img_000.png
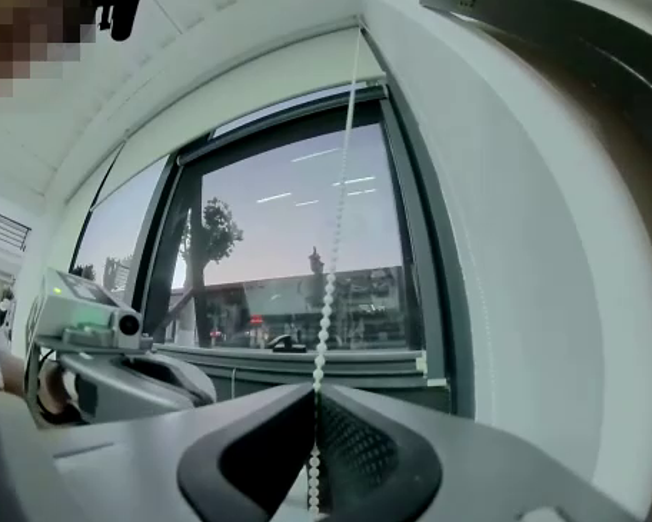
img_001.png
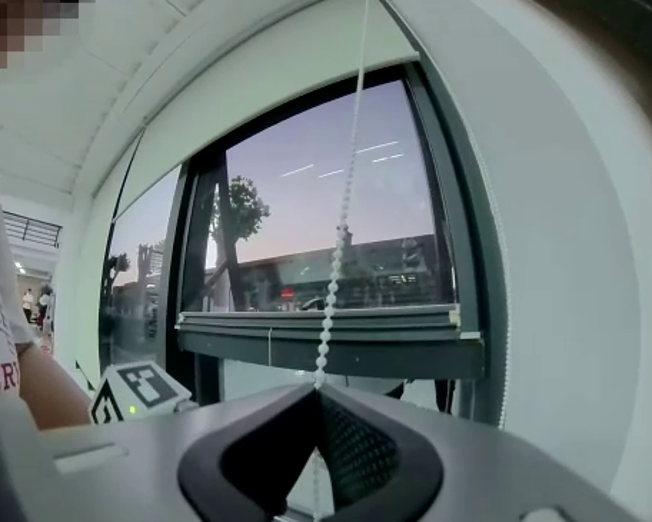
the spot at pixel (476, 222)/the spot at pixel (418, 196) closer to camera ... The spot at pixel (476, 222).
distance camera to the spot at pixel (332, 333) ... 414 mm.
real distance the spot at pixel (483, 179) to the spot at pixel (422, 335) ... 298 mm.
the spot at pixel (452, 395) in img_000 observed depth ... 299 mm.
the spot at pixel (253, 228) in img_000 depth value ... 592 mm.
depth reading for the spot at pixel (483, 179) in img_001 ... 329 mm.
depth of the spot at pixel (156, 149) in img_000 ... 875 mm.
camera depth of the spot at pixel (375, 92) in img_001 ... 566 mm.
